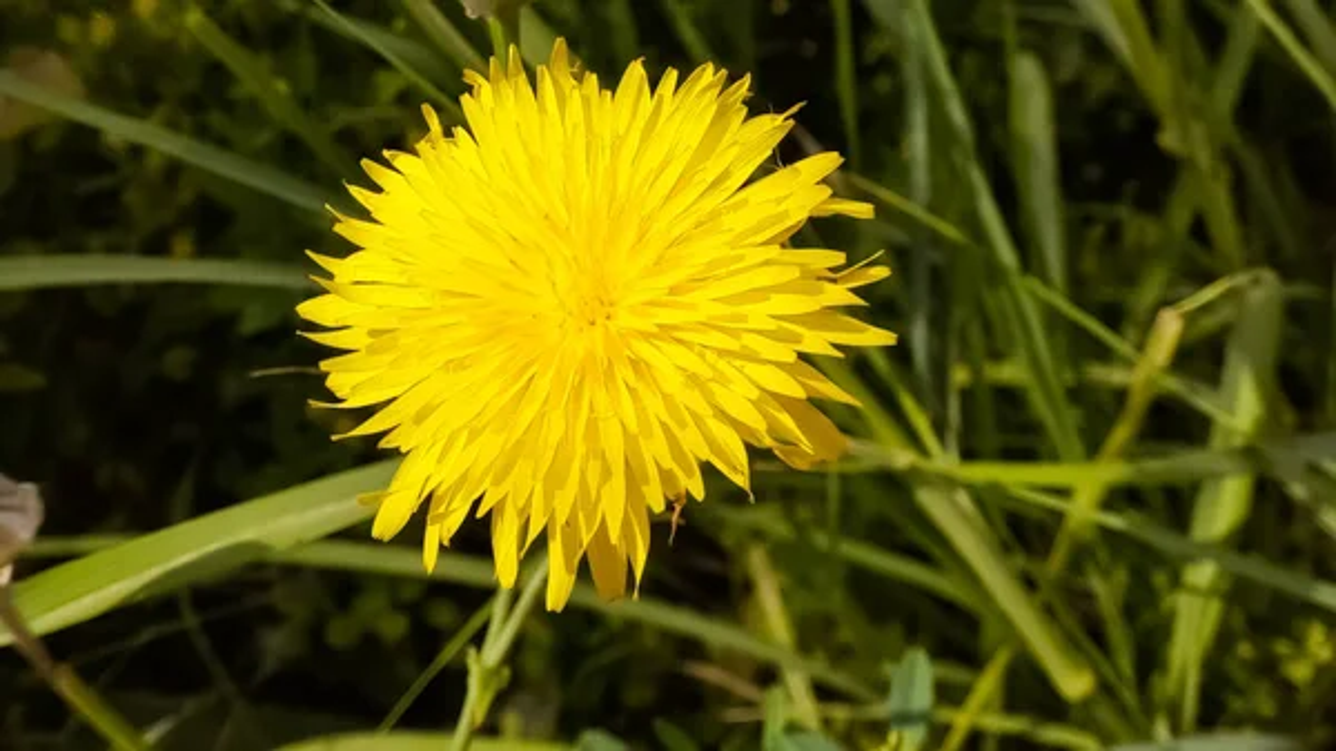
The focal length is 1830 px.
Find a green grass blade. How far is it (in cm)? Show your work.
Pixel: (580, 600)
Edge pixels: (281, 556), (873, 694)
Size in the image = √((873 − 281)² + (694 − 556)²) = 608 px
Physical size ≈ 4.6 cm
Distance from the camera = focal length × physical size ÷ size in the image = 1830 × 4.6 ÷ 608 = 13.8 cm
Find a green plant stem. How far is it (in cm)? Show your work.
Pixel: (782, 634)
Edge pixels: (753, 544), (813, 729)
Size in the image = √((813 − 753)² + (729 − 544)²) = 194 px
Physical size ≈ 1.7 cm
Distance from the camera = focal length × physical size ÷ size in the image = 1830 × 1.7 ÷ 194 = 16.0 cm
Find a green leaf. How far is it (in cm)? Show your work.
Pixel: (1225, 491)
Edge pixels: (1181, 727), (1270, 272)
Size in the image = √((1270 − 1181)² + (727 − 272)²) = 464 px
Physical size ≈ 3.5 cm
Distance from the camera = focal length × physical size ÷ size in the image = 1830 × 3.5 ÷ 464 = 13.8 cm
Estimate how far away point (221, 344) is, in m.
0.164
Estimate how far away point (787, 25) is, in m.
0.168
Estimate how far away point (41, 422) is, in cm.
15.9
